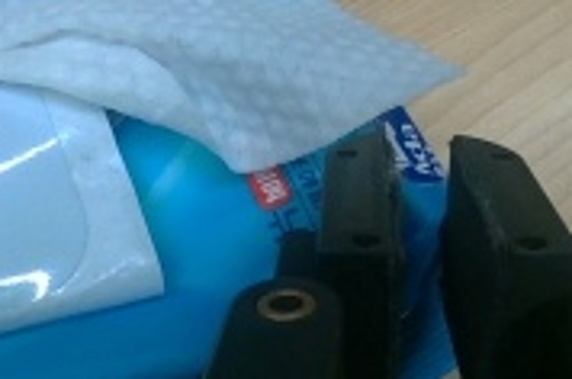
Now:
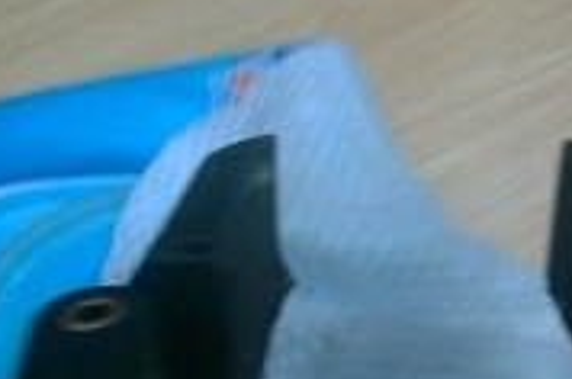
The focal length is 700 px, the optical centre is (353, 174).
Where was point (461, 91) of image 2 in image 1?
out of view
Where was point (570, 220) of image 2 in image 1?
on the gripper
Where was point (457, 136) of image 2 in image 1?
out of view
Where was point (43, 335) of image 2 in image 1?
on the gripper
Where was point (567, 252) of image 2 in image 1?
on the gripper
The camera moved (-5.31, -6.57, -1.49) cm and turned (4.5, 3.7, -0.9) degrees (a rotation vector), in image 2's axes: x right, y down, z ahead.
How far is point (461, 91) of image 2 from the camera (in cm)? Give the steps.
In image 1: out of view, so can't triangulate
Depth by eye: about 26.4 cm
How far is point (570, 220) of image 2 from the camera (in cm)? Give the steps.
In image 1: it moves with the camera, so can't triangulate
Depth by eye: about 9.6 cm
